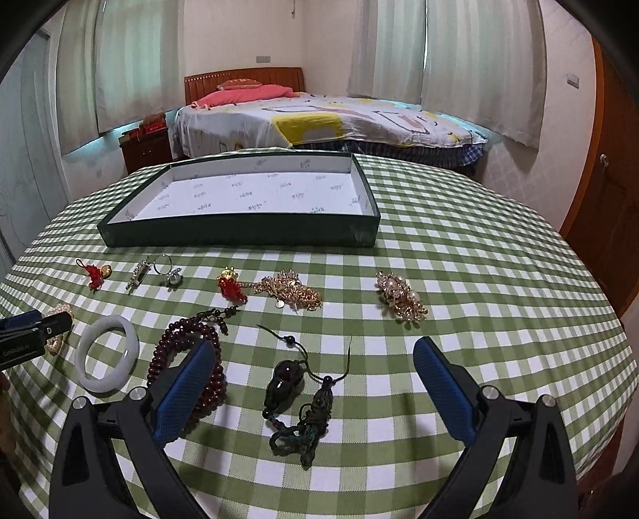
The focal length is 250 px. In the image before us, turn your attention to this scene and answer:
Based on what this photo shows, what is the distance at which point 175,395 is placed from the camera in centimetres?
7.0

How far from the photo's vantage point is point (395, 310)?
0.171m

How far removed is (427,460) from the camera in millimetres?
93

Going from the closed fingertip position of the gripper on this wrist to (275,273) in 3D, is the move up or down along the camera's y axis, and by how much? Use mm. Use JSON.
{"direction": "up", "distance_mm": 37}

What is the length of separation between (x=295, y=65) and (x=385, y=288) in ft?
10.149

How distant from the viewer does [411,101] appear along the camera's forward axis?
1.366 m

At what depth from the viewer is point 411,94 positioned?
132.3 centimetres

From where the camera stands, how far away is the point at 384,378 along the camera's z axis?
0.135m

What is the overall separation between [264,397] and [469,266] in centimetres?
22.1

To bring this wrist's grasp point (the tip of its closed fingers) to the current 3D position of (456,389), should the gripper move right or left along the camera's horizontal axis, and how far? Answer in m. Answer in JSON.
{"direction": "right", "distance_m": 0.051}

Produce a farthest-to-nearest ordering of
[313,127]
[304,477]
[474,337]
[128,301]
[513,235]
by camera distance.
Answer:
[313,127] > [513,235] > [128,301] > [474,337] > [304,477]

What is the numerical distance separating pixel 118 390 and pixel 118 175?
2.652 metres

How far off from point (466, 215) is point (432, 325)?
0.227m

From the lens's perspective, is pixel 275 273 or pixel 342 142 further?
pixel 342 142

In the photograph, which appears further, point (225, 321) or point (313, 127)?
point (313, 127)

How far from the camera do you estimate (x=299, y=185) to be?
0.333 metres

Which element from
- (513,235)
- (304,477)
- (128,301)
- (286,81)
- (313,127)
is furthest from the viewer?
(286,81)

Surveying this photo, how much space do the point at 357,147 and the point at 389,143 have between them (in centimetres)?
16.6

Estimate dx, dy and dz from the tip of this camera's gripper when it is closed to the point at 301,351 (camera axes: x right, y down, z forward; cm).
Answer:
(-0.7, 1.2, 2.1)

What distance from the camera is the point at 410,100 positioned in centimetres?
136.3

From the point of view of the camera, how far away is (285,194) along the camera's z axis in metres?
0.312

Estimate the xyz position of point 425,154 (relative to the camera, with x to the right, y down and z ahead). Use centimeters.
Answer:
(48.7, -51.3, 88.2)

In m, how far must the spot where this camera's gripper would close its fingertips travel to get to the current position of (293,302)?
0.051

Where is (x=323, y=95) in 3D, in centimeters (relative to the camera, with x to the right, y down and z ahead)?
(12.7, -190.0, 210.3)

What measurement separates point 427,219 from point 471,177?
152.6 cm

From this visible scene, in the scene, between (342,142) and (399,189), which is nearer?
(399,189)

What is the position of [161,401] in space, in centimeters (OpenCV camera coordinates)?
(-5.1, 4.3, 6.3)
